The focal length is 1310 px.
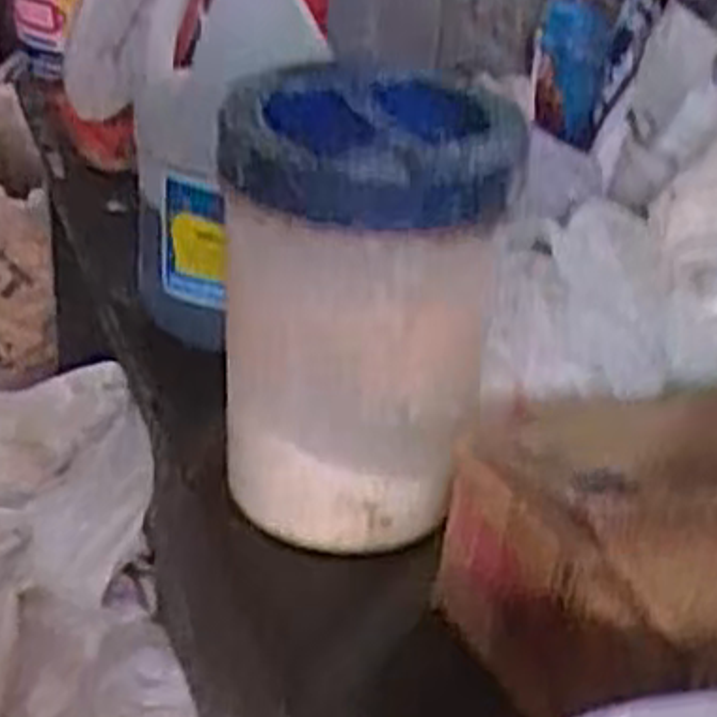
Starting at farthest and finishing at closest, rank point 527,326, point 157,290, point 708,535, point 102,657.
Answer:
point 102,657 → point 157,290 → point 527,326 → point 708,535

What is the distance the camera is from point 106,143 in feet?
4.190

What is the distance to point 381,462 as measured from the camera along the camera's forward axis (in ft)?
2.389

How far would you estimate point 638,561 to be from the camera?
0.572 m

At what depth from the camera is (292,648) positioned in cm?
78.9

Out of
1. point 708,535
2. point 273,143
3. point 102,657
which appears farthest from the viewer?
point 102,657

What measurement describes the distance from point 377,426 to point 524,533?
0.390ft

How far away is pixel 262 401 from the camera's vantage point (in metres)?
0.752

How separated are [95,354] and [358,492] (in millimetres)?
704

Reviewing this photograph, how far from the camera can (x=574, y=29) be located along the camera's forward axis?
3.971 feet

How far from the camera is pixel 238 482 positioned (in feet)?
2.532

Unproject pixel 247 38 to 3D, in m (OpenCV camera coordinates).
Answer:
(-0.082, -0.234, 0.988)

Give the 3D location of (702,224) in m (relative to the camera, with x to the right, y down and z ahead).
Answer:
(0.234, -0.089, 0.900)

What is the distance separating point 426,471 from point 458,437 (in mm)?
35

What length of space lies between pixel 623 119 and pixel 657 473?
557mm

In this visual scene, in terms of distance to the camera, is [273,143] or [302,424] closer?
[273,143]

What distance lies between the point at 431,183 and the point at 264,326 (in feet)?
0.456

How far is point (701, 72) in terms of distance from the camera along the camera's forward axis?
3.430 feet

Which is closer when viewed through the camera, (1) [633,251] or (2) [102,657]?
(1) [633,251]

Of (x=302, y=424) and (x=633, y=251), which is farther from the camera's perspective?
(x=633, y=251)

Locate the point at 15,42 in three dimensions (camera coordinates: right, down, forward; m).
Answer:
(-0.488, -0.447, 1.901)

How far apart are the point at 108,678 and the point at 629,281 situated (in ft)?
2.542

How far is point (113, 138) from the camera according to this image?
125.9cm
